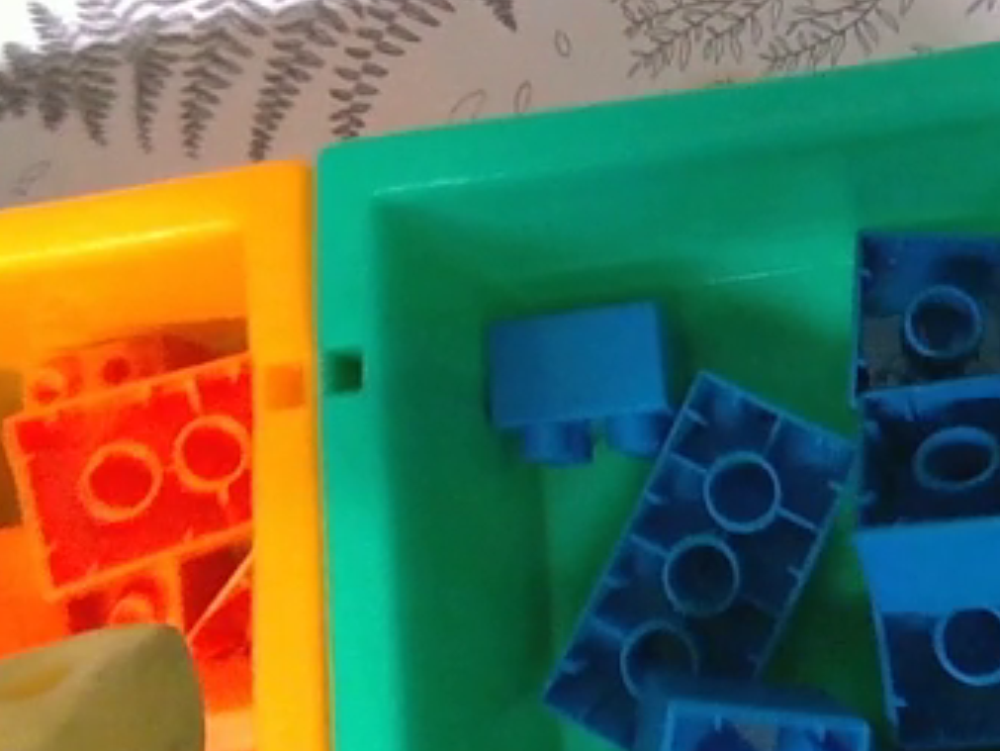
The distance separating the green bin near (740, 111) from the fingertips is 0.087m.
